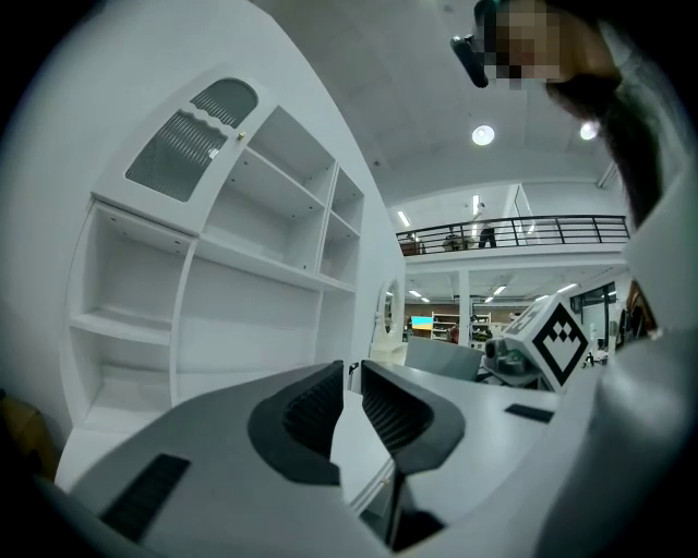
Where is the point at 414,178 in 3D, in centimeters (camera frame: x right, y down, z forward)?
(196.5, -307.1, 433.3)

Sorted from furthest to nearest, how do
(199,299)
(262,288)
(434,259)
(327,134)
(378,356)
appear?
1. (434,259)
2. (378,356)
3. (327,134)
4. (262,288)
5. (199,299)

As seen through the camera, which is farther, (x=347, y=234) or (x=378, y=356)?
(x=378, y=356)

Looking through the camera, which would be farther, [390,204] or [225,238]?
[390,204]

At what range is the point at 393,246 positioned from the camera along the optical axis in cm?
208.9

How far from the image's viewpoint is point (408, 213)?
526.4 cm

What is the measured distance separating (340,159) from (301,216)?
83.0 cm

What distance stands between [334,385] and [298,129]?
886 mm

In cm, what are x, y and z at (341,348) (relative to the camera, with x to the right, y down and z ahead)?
(-4.1, 35.7, 81.9)

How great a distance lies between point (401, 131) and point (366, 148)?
111.1cm

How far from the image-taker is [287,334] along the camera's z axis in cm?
76.3

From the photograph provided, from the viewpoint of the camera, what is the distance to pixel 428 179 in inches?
162.59

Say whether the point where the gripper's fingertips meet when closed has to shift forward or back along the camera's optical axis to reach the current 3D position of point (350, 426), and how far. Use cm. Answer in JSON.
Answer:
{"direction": "forward", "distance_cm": 34.2}

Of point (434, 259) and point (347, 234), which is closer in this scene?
point (347, 234)

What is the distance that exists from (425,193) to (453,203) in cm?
110.2

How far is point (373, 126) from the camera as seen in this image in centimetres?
336.4

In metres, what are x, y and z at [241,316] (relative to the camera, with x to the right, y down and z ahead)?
(-0.436, 0.150, 0.588)

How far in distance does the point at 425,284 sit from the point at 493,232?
2559mm

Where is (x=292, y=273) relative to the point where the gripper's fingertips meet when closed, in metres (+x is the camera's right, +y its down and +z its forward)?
(-0.209, -0.077, 0.453)

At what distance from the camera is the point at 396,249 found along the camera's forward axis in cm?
220.4

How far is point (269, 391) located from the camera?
0.211 ft

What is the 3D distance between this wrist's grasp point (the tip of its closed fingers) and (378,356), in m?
1.493

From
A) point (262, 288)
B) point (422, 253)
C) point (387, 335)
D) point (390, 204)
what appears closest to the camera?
point (262, 288)

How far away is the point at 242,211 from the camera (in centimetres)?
59.1

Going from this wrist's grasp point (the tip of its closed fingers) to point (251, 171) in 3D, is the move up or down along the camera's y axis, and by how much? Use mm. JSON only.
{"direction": "up", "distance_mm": 434}

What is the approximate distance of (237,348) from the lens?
0.559 metres

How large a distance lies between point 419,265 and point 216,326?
426.8 cm
